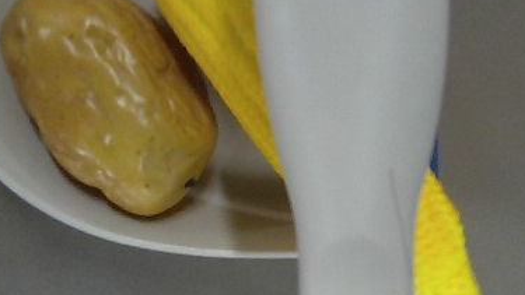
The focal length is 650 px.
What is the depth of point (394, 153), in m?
0.120
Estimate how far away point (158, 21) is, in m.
0.259
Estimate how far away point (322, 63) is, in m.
0.120
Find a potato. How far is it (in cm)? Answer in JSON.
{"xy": [118, 105], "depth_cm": 22.3}
